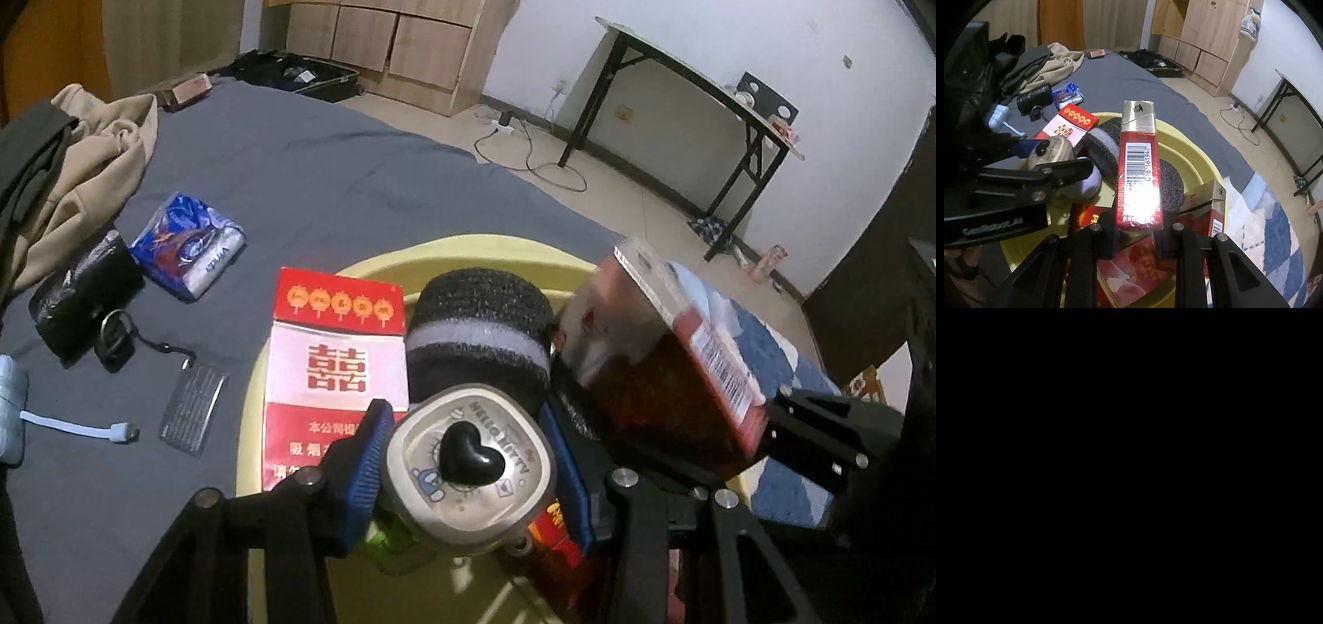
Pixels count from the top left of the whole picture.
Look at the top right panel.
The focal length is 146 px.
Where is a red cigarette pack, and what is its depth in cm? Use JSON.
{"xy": [1138, 165], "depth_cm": 8.5}
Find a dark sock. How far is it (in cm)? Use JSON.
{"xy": [1171, 182], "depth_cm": 14.0}
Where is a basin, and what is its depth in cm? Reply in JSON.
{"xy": [1204, 161], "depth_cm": 16.5}
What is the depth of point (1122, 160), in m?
0.086
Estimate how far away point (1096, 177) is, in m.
0.147
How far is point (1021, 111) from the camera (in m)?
0.227
